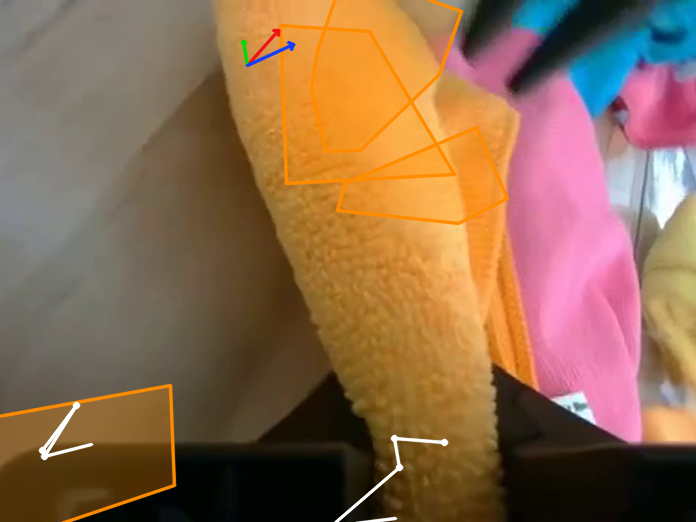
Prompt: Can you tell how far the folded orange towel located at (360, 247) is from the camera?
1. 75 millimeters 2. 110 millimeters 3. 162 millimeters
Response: 1

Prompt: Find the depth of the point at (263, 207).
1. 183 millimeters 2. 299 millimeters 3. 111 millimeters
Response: 3

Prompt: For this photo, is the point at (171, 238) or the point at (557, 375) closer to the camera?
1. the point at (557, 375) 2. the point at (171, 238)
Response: 2

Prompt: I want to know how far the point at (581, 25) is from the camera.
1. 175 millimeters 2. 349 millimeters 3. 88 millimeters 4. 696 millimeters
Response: 3

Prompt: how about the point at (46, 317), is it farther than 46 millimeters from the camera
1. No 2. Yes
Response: 2

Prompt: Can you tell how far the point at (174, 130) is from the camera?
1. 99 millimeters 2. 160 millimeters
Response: 1

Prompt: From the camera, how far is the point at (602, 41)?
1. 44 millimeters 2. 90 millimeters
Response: 2

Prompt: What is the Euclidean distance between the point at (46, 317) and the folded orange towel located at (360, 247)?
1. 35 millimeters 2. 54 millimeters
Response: 2

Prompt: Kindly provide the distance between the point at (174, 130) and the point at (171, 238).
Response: 22 millimeters

